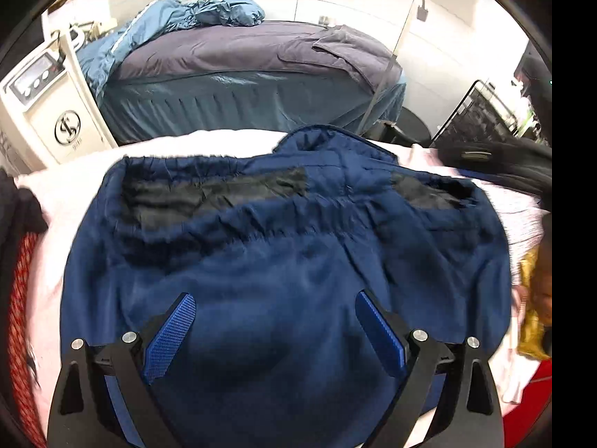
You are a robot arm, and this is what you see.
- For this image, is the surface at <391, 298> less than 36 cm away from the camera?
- yep
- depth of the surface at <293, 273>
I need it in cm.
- 15.7 cm.
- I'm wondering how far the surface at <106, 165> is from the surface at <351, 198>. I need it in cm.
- Around 38.9 cm, point to point.
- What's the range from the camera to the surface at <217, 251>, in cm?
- It's roughly 16.9 cm from the lens.
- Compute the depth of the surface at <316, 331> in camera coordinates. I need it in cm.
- 13.1 cm.
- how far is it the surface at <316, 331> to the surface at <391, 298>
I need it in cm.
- About 7.0 cm, straight-line.
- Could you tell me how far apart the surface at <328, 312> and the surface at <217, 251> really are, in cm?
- Around 9.8 cm, point to point.
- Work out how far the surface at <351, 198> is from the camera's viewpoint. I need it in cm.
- Maybe 20.0 cm.
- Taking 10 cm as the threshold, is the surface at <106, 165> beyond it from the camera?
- yep
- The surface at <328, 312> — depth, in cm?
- I'd say 14.0 cm.
